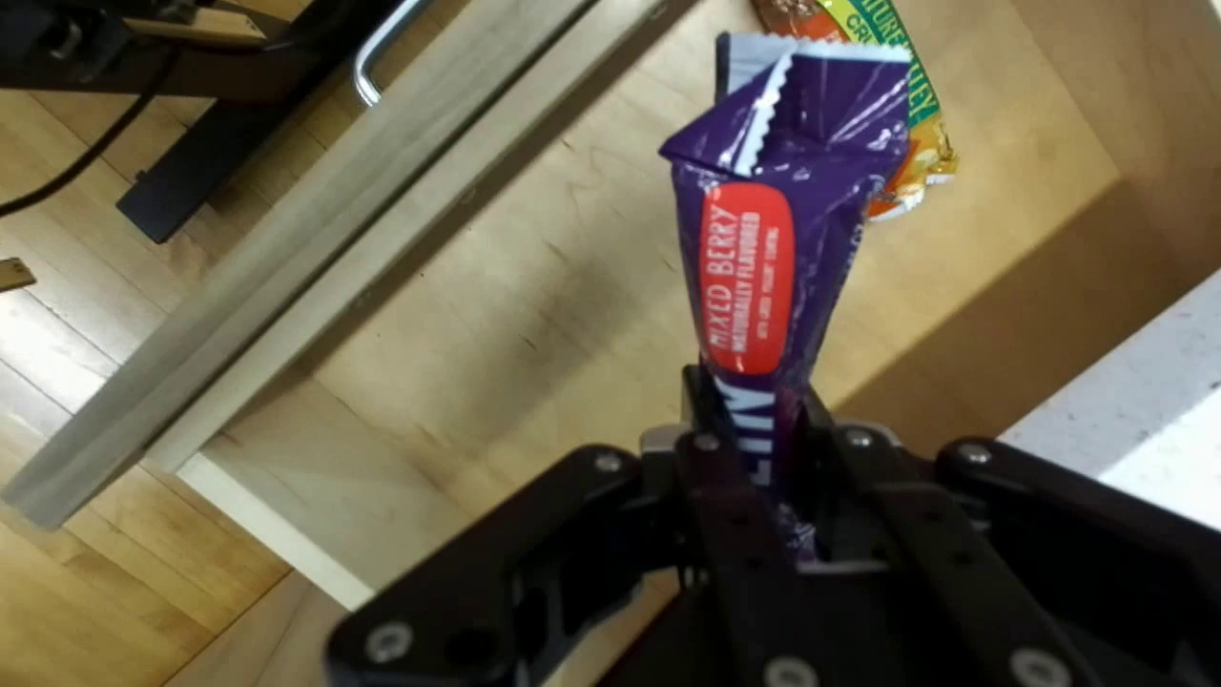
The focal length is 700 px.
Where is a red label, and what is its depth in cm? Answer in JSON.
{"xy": [748, 216], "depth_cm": 12.0}
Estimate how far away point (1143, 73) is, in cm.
26.1
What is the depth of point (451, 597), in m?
0.088
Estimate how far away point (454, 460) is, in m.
0.348
